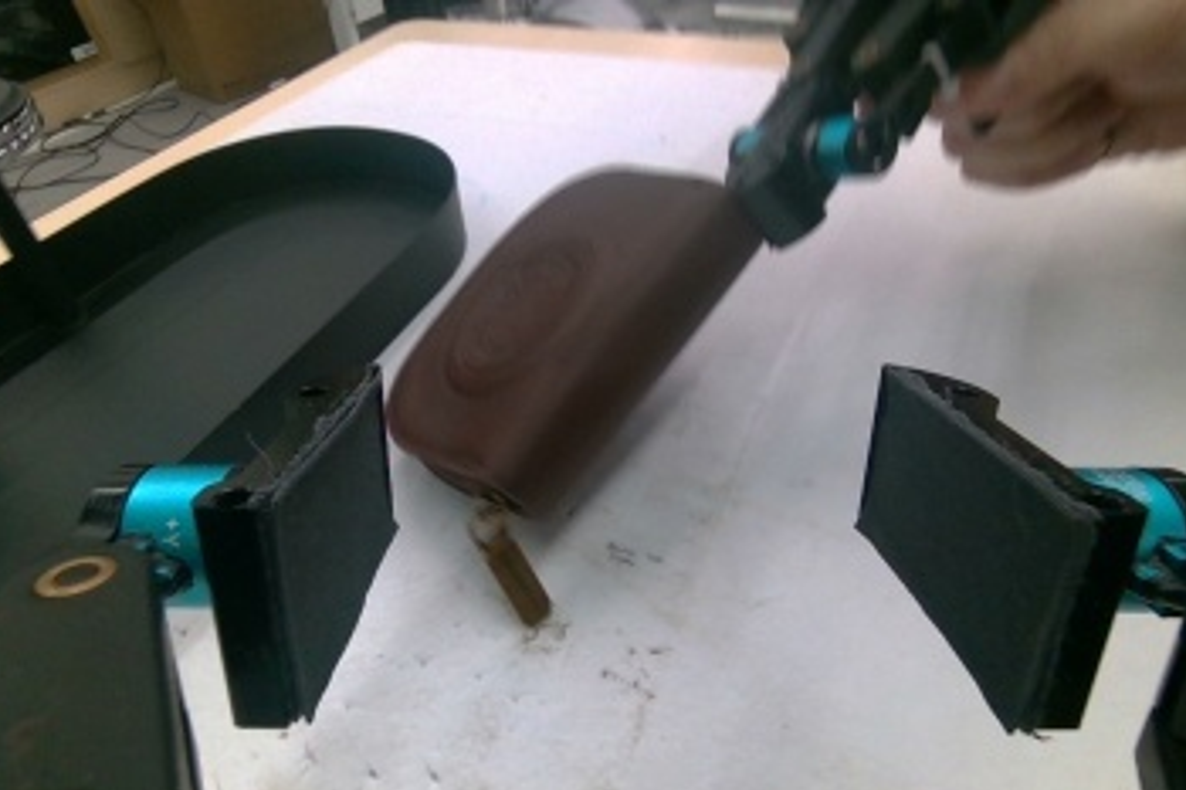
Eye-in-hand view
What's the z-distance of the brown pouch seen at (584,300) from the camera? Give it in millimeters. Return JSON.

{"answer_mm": 207}

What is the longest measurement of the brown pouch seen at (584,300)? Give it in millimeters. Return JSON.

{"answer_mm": 112}

